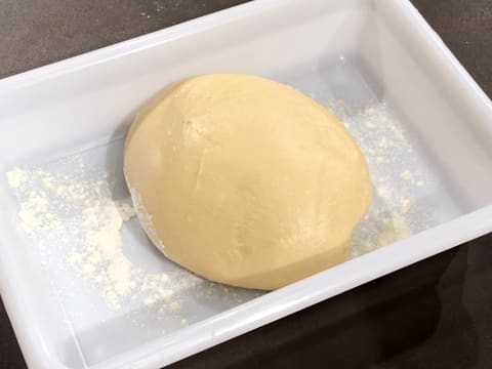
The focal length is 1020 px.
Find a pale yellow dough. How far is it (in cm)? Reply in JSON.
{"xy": [245, 180], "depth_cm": 98.3}
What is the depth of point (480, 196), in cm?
105.9
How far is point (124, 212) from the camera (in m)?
1.086
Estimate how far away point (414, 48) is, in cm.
109.8
